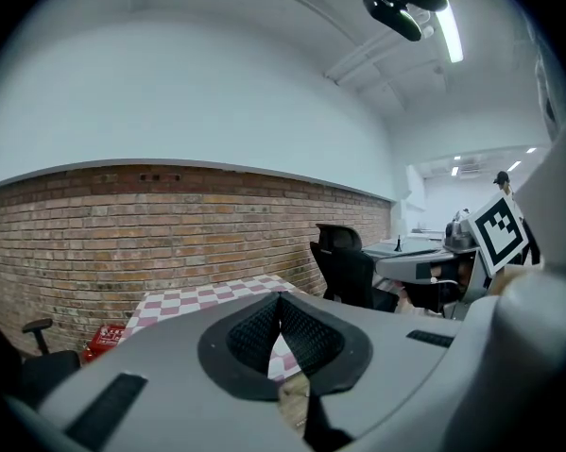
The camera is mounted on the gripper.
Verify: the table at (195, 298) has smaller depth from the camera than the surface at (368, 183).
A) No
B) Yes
B
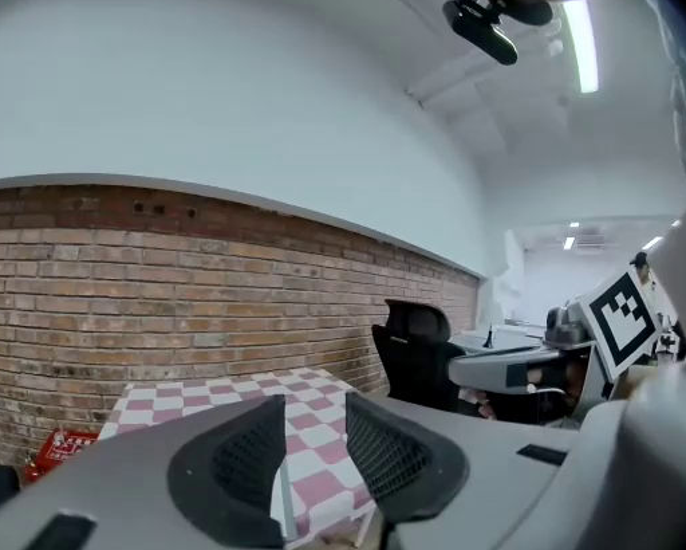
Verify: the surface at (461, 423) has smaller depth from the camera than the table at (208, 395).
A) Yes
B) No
A
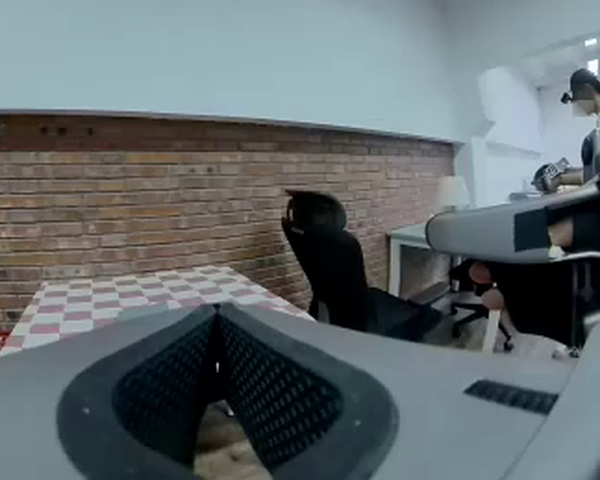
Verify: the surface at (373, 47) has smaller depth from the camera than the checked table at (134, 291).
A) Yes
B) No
B
